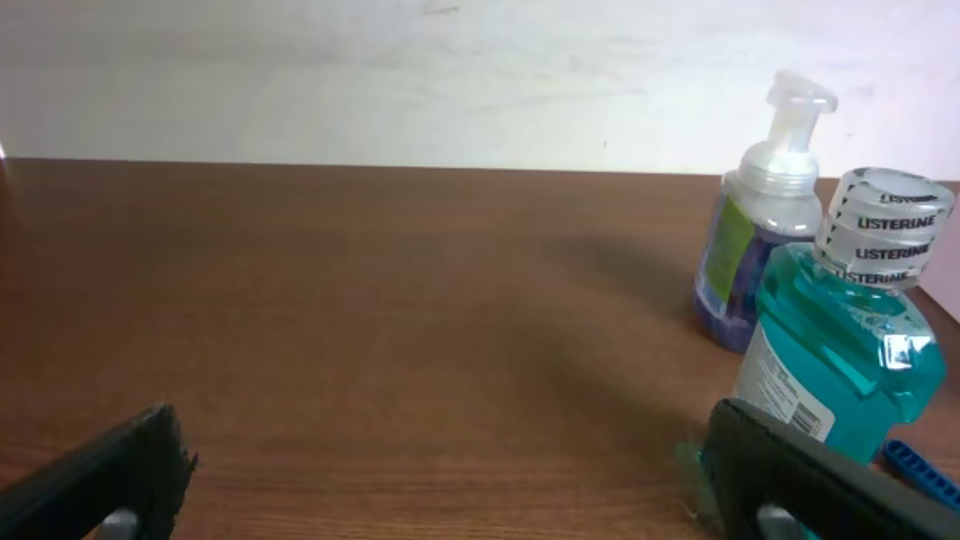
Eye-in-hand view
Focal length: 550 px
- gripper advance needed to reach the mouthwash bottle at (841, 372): 3.5 inches.
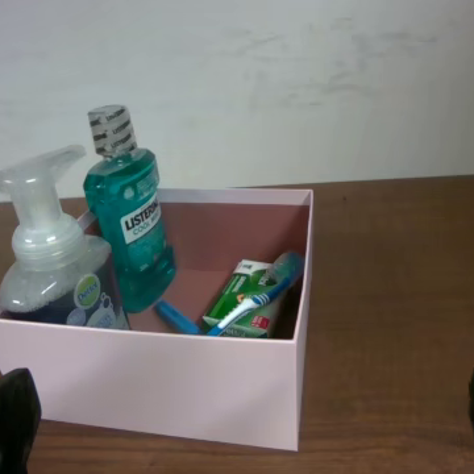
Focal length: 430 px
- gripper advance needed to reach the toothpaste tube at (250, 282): 9.8 inches.
